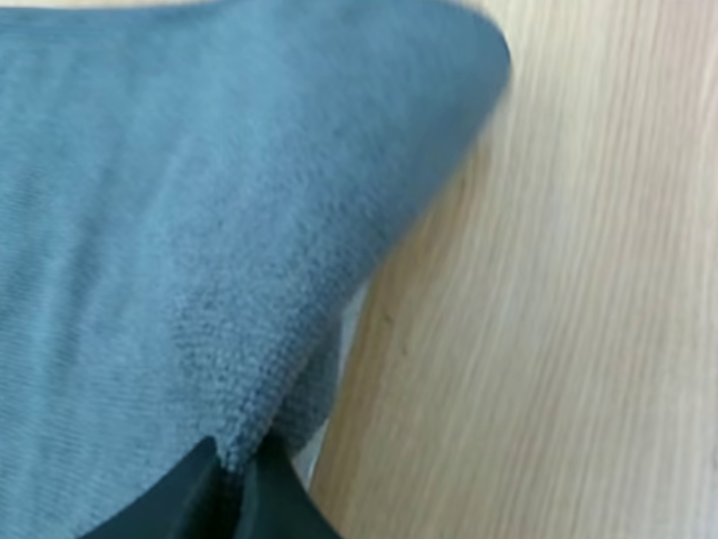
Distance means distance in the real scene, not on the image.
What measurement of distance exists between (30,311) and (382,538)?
148 millimetres

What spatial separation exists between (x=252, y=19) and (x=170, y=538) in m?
0.22

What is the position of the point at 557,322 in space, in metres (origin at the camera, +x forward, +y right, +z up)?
(0.204, 0.064, -0.017)

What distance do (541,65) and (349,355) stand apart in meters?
0.13

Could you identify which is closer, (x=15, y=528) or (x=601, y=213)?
(x=15, y=528)

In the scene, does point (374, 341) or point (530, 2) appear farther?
point (530, 2)

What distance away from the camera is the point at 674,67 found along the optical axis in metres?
0.23

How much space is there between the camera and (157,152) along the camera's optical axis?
236mm

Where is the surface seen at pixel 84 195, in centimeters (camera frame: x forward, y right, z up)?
(23.4, -10.7, 2.9)

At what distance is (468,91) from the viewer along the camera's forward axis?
220 mm

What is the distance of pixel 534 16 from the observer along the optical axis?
0.25 metres

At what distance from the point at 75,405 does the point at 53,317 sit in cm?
3.5

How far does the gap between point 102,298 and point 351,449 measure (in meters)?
0.10

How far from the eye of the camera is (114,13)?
11.19 inches

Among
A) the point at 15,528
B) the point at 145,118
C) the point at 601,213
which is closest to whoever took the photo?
the point at 15,528

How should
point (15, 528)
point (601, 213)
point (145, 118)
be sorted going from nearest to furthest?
point (15, 528)
point (601, 213)
point (145, 118)

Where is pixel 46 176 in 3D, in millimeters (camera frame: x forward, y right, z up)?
(240, -126, 38)

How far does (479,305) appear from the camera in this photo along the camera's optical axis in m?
0.21

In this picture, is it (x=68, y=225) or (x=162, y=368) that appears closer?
(x=162, y=368)

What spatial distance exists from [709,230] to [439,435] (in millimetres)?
110

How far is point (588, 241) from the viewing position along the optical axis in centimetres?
21.3

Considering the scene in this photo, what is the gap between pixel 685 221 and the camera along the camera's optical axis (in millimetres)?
210

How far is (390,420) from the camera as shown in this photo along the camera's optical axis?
0.20 m
